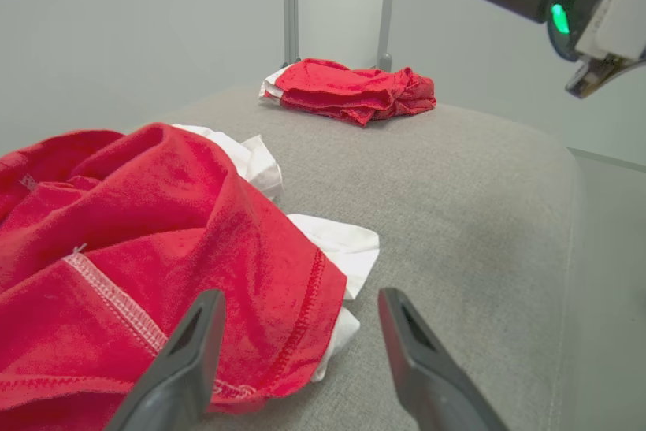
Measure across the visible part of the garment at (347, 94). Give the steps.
Real span ≈ 6.0 cm
Opposite edges: (345, 120), (350, 70)
Span in pixels = sqrt((350 - 345)^2 + (120 - 70)^2) = 50 px
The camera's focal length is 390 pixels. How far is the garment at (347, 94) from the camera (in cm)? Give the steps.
Depth = focal length * real span / span in pixels = 390 * 6.0 / 50 = 46.8 cm
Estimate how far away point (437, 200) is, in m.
0.343
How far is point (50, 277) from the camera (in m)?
0.158
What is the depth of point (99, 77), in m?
0.684
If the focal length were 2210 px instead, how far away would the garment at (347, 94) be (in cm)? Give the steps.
Depth = focal length * real span / span in pixels = 2210 * 6.0 / 50 = 265.2 cm
